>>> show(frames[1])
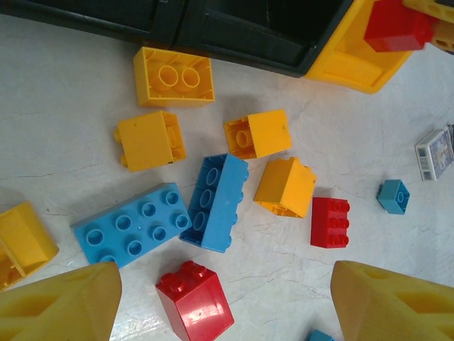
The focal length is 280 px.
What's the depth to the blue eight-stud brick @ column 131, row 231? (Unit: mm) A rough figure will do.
161 millimetres.
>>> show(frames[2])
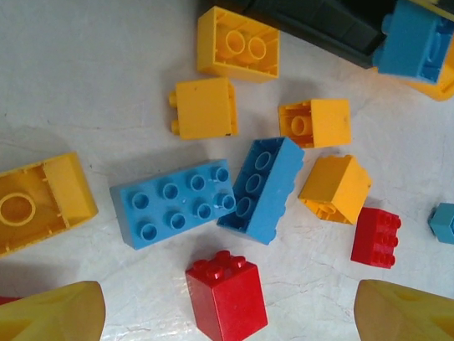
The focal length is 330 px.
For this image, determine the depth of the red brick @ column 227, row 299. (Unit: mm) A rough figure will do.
176 millimetres.
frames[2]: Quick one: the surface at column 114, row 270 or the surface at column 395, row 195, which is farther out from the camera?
The surface at column 395, row 195.
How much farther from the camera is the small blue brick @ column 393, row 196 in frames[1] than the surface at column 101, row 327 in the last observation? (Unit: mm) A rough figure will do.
240 millimetres.
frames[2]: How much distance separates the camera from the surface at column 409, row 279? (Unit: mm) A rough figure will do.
338 millimetres.
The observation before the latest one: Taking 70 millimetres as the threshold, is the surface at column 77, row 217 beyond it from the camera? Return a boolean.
True
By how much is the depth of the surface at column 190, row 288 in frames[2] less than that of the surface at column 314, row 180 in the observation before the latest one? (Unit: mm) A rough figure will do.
40 millimetres.
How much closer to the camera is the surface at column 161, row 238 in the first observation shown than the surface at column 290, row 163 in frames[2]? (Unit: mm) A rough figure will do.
34 millimetres.
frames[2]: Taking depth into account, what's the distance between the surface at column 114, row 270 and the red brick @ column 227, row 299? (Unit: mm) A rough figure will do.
62 millimetres.
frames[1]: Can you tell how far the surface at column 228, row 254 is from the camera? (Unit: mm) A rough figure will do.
220 millimetres.
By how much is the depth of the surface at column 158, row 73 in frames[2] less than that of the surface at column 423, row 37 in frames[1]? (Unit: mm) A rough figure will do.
33 millimetres.
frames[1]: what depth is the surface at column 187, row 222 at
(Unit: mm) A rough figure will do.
176 millimetres.
